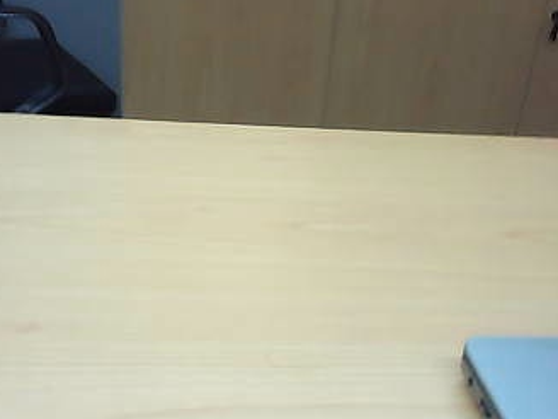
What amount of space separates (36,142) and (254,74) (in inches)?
52.30

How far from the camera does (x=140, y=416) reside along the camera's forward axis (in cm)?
35.0

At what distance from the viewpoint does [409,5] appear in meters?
1.909

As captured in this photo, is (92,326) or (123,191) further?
(123,191)

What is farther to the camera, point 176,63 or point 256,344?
point 176,63

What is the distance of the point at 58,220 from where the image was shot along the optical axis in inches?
20.56

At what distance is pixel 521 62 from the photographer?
1.996 meters

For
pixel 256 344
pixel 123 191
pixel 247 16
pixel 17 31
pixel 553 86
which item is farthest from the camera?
pixel 17 31

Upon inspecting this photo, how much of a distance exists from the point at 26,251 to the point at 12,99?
57.66 inches

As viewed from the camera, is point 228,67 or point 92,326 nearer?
point 92,326

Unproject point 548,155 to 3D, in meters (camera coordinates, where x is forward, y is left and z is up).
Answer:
(0.723, -0.247, 0.049)

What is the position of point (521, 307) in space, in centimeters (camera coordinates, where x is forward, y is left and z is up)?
(46.8, -14.5, -5.9)

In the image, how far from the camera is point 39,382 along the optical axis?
36.6 centimetres

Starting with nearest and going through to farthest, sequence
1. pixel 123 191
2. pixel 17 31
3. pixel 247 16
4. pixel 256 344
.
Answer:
pixel 256 344 < pixel 123 191 < pixel 247 16 < pixel 17 31

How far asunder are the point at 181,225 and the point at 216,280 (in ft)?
0.257

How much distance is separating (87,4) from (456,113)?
1145 mm

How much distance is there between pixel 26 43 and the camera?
229.9 centimetres

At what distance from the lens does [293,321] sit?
0.431 meters

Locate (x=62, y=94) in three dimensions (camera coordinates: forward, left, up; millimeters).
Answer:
(1899, 536, 284)

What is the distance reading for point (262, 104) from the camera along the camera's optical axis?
1980 mm

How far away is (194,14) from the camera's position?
1.870 m

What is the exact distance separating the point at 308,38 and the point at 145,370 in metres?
1.623

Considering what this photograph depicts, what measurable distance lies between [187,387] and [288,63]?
1.635m
